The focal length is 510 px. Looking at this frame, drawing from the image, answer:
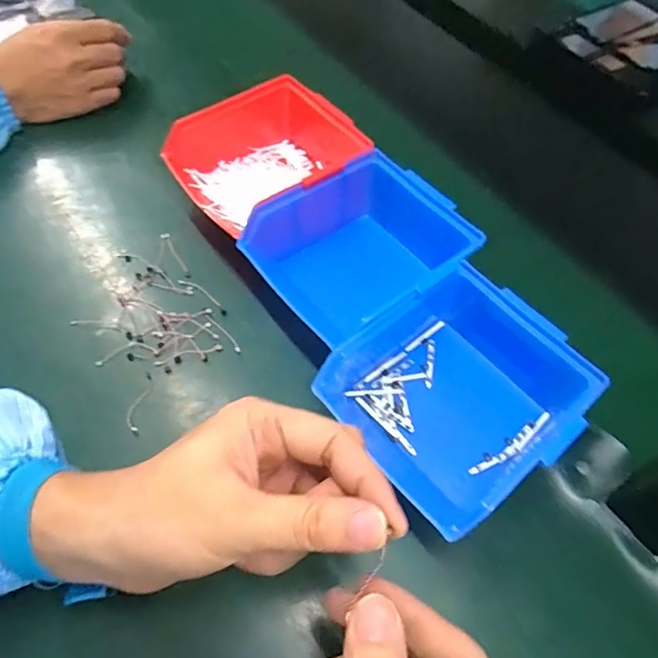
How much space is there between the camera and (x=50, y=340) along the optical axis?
370 mm

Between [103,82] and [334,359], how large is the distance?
381 mm

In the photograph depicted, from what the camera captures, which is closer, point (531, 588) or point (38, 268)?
point (531, 588)

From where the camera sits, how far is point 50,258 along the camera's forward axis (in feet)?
1.336

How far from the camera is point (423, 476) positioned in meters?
0.329

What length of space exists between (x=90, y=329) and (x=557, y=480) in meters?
0.343

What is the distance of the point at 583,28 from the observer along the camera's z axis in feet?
2.082

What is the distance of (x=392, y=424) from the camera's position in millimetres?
347

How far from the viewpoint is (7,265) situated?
0.403m

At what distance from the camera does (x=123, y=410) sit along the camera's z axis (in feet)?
1.147

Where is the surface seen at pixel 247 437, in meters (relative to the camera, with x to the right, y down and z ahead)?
(-0.035, 0.047, 0.223)

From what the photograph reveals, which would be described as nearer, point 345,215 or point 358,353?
point 358,353

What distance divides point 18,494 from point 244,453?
106 mm

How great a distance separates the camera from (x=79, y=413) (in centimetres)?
34.6

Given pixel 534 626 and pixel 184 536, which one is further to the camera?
pixel 534 626

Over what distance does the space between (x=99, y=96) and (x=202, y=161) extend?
0.148 meters

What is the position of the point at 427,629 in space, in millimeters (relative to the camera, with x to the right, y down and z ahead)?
(38, 116, 197)

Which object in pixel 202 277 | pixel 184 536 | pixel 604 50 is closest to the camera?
pixel 184 536

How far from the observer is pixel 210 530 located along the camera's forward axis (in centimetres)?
19.8

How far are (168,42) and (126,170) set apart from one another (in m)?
0.232

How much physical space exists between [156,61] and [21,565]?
53.2cm

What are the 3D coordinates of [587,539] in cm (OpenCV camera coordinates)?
(15.9, 12.9, 31.4)

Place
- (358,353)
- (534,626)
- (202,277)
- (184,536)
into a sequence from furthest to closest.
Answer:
(202,277) > (358,353) > (534,626) > (184,536)
